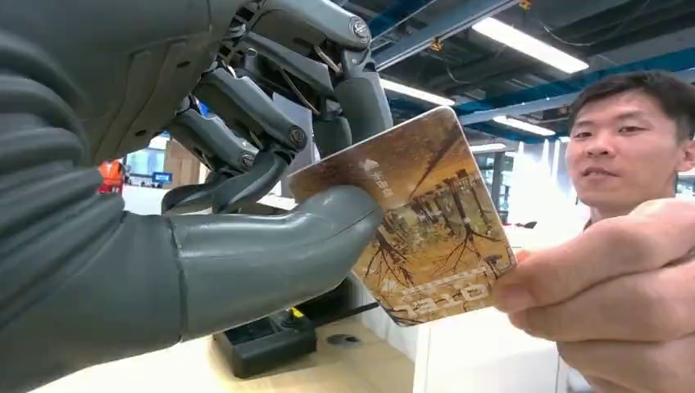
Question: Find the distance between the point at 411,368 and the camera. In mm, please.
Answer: 533

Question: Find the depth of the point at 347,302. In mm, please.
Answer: 660

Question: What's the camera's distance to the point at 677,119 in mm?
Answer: 466

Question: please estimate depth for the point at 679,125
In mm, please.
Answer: 467

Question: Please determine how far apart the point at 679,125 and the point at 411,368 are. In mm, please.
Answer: 497

